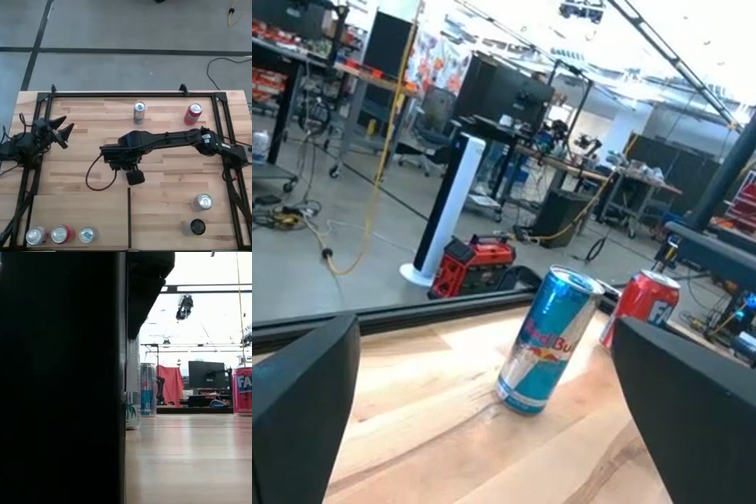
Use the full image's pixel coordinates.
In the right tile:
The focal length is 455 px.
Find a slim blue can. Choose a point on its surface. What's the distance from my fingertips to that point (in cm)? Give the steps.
Where the fingertips would meet: at (488, 336), depth ≈ 11.0 cm
Slim blue can: at (546, 340), depth ≈ 39.2 cm
Forward = object depth − fingertip depth = 39.2 − 11.0 = 28.2 cm
Right of the fingertips ≈ 7.7 cm
Down from the fingertips ≈ 5.4 cm
Total distance = √(forward² + right² + down²) = √(28.2² + 7.7² + 5.4²) = 29.7 cm
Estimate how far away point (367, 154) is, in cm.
496.2
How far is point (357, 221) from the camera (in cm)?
323.5
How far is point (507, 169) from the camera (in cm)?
507.2
